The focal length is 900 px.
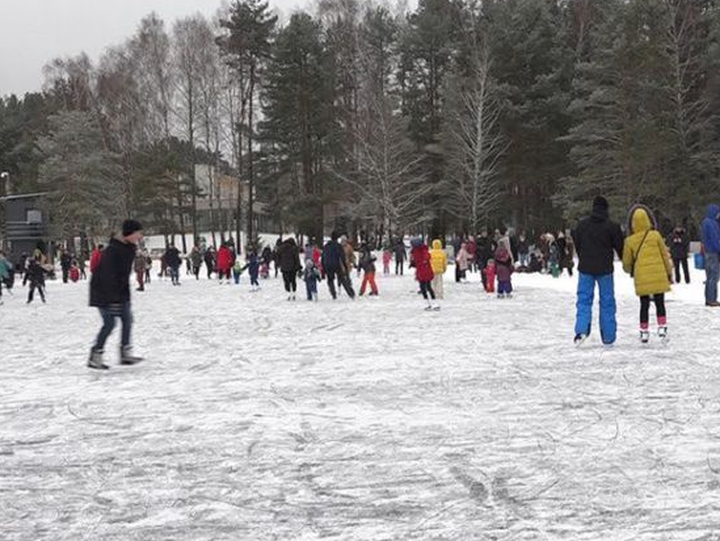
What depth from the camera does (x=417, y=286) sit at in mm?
25679

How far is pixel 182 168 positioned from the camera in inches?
2094

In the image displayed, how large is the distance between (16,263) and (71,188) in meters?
5.24

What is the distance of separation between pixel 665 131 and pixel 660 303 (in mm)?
27071

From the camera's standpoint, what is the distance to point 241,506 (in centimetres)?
434

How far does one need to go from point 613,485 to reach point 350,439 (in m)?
1.88

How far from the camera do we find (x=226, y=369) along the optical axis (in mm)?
9387

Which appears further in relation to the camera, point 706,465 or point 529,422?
point 529,422

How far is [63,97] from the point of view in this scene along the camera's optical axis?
205ft

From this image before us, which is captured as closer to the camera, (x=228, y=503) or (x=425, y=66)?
(x=228, y=503)

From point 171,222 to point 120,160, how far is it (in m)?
5.19

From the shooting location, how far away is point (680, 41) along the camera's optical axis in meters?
37.0

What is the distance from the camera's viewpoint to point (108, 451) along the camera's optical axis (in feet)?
18.7

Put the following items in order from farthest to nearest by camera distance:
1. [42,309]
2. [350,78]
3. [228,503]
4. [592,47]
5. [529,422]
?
[350,78]
[592,47]
[42,309]
[529,422]
[228,503]

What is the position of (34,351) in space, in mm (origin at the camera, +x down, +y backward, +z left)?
(1061, -12131, 4259)

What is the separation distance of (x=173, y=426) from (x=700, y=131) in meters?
35.6

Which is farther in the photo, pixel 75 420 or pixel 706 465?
pixel 75 420

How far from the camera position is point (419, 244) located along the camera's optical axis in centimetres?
1870

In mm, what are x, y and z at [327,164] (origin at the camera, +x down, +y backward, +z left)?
(-6384, -54588, 1954)

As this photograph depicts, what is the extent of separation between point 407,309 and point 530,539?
44.2 feet

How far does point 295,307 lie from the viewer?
18.5 meters

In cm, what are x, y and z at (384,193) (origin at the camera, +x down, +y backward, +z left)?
(-362, -4243, -119)

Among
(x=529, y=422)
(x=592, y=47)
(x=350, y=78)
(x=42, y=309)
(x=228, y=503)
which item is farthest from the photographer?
(x=350, y=78)
